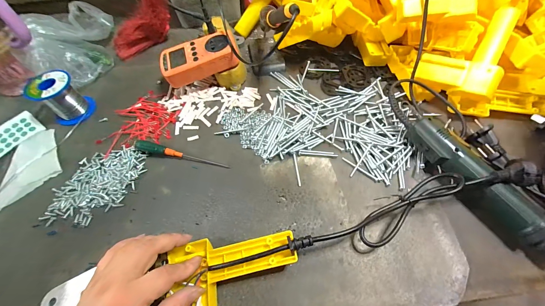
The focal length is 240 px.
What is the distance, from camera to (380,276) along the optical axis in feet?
0.898

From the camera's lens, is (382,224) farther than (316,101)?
No

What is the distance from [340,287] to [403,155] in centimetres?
20.4

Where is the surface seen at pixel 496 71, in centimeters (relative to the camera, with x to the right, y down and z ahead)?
(33.0, -12.0, 35.1)

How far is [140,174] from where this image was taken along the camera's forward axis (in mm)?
350

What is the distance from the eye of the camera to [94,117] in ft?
1.348

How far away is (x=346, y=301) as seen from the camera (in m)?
0.261

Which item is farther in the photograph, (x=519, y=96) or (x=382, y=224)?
(x=519, y=96)

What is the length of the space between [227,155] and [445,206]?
0.306m

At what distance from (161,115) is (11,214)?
240 mm

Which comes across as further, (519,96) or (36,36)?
(36,36)

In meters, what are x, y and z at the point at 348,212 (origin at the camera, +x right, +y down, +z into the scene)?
(0.099, 0.078, 0.310)

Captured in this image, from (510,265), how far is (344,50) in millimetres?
409

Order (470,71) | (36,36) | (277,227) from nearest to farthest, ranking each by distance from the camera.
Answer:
(277,227)
(470,71)
(36,36)

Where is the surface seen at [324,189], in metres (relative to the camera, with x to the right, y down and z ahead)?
(0.070, 0.050, 0.326)

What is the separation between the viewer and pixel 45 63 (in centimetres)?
42.4

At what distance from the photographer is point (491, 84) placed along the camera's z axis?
35.1 centimetres

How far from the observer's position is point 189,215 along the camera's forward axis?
0.318m

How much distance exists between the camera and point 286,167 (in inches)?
13.70

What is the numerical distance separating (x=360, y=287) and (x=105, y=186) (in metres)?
0.351

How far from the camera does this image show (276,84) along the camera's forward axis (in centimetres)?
44.1

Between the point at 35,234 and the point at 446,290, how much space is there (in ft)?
1.671

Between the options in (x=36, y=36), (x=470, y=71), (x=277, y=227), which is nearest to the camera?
(x=277, y=227)
